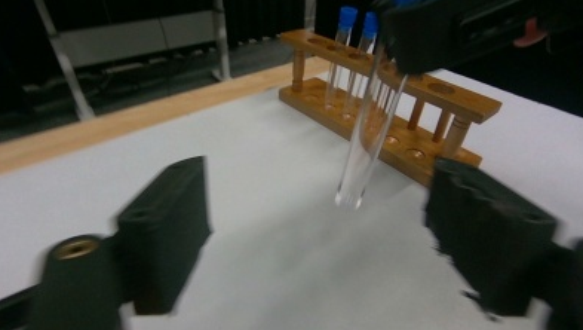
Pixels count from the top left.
Input: Say the depth of the wooden rack @ (x=419, y=92).
Output: 10.9 in
Input: Compute the depth of the spot at (x=263, y=30) in camera coordinates.
Output: 97.4 in
Input: Report the depth value at the spot at (x=264, y=202).
Output: 11.1 in
Input: Compare the depth of the spot at (x=233, y=57) and the spot at (x=275, y=107); which is closer to the camera?
Output: the spot at (x=275, y=107)
Input: How much distance separates the camera from the spot at (x=156, y=205)?
Output: 2.9 in
